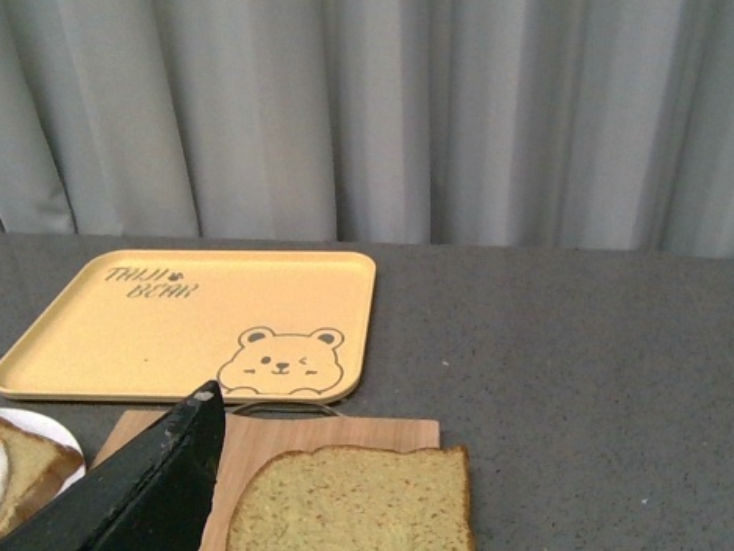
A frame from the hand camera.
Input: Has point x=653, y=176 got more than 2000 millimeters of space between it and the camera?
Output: Nope.
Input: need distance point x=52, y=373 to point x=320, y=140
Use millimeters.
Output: 343
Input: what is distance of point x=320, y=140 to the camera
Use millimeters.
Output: 684
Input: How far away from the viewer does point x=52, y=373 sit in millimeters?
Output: 558
